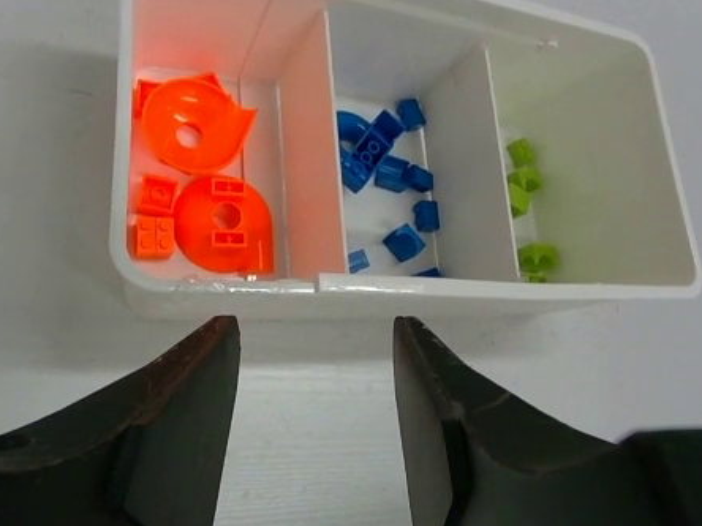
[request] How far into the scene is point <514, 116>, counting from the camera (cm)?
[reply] Point <514, 116> sits about 38.0 cm away.
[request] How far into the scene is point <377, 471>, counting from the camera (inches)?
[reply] Around 11.8 in.
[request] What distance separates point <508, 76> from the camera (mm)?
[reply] About 339 mm from the camera.
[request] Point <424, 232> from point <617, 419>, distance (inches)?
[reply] Around 6.6 in, point to point.
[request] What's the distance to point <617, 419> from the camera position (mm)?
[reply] 374 mm.
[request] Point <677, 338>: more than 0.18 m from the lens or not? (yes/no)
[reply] yes
